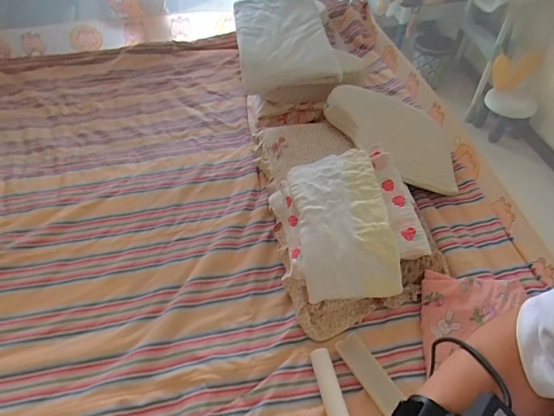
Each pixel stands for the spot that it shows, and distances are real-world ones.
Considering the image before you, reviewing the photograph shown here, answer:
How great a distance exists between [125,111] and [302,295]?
3.542ft

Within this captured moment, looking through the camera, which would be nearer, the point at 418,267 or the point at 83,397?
the point at 83,397

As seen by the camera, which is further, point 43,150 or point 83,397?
point 43,150

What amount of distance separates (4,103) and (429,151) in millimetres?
1656

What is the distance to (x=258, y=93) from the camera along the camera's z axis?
4.595 feet

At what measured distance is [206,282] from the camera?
1014 mm

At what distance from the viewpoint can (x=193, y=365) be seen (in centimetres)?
87.9

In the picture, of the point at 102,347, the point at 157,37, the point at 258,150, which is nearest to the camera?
the point at 102,347

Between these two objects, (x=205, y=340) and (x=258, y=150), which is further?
(x=258, y=150)

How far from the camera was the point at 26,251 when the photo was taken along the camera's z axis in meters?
1.09

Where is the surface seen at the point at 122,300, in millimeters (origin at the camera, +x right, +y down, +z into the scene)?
(-401, 238, 1006)

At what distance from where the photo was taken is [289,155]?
3.881 feet

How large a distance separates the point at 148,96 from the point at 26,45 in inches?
23.73

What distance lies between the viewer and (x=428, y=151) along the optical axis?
1.26 m

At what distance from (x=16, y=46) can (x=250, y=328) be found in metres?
1.60

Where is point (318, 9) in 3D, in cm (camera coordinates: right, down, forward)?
(15.8, -75.4, 147.8)

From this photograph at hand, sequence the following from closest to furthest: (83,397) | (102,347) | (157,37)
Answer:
(83,397)
(102,347)
(157,37)

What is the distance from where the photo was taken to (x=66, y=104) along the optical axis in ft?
5.19

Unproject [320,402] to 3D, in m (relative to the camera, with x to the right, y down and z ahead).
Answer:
(0.091, 0.410, 0.821)

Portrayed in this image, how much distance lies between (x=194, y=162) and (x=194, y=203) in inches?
7.51

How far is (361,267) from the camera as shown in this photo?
2.957 ft

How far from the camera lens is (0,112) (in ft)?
5.07

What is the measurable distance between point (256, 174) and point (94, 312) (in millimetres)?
619
